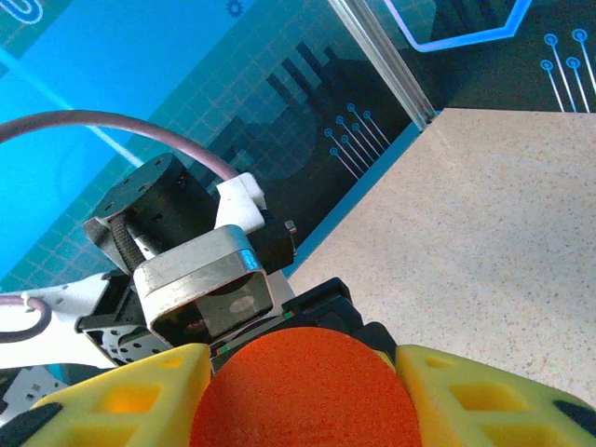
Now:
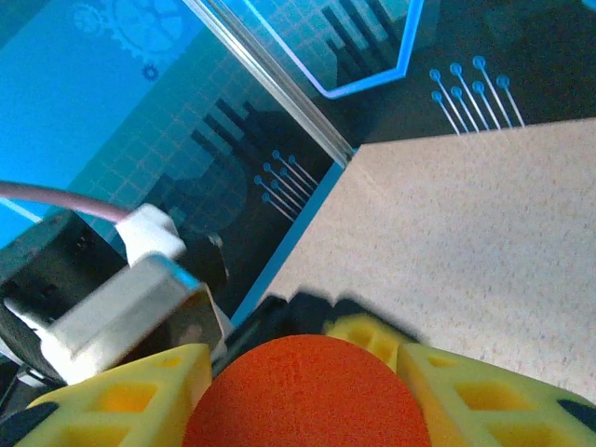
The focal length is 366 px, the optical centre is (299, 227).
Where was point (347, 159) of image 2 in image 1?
[427, 122]
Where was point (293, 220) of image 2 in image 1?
[358, 178]
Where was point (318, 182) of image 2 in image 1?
[390, 143]
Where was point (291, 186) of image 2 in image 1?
[361, 143]
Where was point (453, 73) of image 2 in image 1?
[574, 40]
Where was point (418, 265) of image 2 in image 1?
[481, 253]
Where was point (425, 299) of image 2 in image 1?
[480, 289]
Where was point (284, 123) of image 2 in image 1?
[365, 74]
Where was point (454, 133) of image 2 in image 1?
[559, 111]
